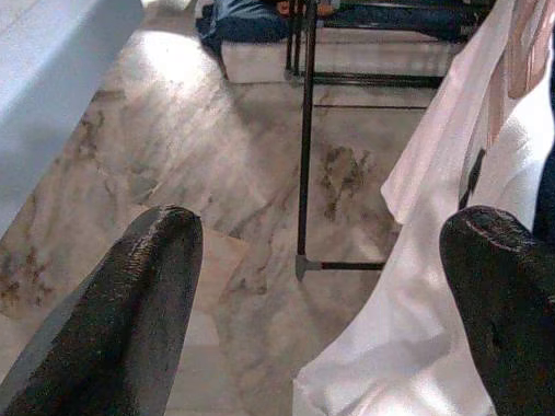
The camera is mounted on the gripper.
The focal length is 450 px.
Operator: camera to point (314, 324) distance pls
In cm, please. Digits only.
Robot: 86.2
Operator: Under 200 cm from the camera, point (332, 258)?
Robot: yes
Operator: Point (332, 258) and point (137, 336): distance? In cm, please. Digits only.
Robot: 91.8
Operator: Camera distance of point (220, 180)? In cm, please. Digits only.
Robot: 113.7
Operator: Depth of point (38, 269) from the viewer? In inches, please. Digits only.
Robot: 38.1
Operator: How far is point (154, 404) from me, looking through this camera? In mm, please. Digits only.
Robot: 75
